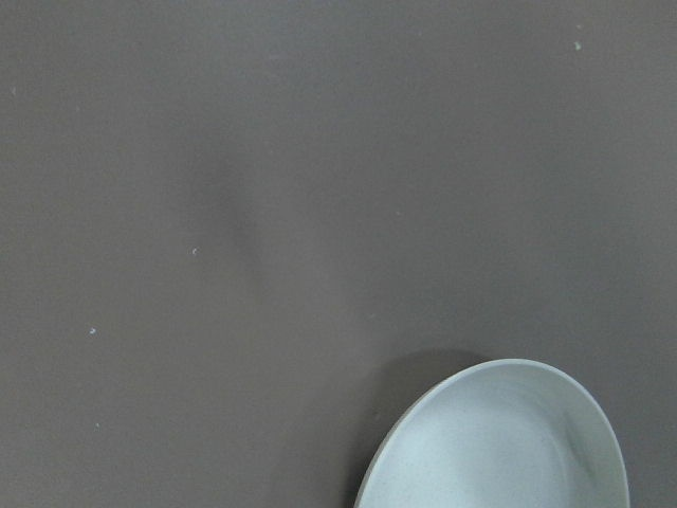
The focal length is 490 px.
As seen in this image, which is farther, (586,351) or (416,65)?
(586,351)

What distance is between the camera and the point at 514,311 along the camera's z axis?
0.311m

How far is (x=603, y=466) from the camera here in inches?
12.21

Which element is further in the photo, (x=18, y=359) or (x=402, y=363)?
(x=402, y=363)

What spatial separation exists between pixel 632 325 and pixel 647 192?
0.103 m

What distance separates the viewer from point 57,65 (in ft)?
0.681

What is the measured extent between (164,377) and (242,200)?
89 mm

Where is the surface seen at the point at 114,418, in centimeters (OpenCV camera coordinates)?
(-9.6, 6.9, 21.0)

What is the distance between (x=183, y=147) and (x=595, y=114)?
289 mm

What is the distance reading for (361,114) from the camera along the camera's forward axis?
0.270 meters

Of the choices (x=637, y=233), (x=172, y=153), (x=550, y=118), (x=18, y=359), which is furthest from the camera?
(x=637, y=233)

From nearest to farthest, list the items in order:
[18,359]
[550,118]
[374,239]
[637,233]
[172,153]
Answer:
1. [18,359]
2. [172,153]
3. [374,239]
4. [550,118]
5. [637,233]

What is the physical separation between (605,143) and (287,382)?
285 mm

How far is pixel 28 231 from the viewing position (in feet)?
0.656

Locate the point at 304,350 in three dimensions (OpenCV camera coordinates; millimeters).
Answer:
(-18, 48, 249)

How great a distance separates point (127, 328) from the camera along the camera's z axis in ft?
0.703

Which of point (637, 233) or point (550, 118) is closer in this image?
point (550, 118)

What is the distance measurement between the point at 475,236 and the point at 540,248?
0.177 feet

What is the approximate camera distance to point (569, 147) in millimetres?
340

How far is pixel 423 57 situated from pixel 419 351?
0.563ft

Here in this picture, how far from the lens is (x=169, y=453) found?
0.219 metres

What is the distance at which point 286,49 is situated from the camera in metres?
0.253

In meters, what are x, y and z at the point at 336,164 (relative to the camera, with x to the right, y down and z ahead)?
(-0.001, -0.049, 0.262)
